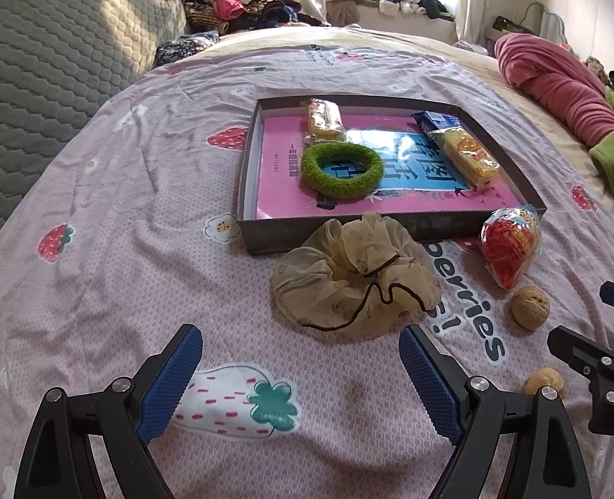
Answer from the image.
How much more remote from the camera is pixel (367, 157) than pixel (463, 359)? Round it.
10 cm

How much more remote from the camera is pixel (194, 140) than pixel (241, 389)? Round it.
18 cm

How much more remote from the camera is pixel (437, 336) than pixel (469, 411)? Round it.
10 cm

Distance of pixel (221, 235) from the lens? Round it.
22 cm

